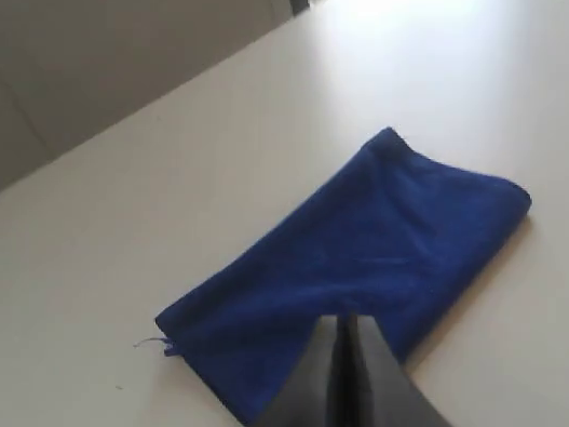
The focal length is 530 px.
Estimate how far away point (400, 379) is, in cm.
8.8
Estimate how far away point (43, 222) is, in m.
0.562
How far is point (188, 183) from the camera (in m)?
0.574
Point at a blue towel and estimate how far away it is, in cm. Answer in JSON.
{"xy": [394, 237], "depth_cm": 46.2}
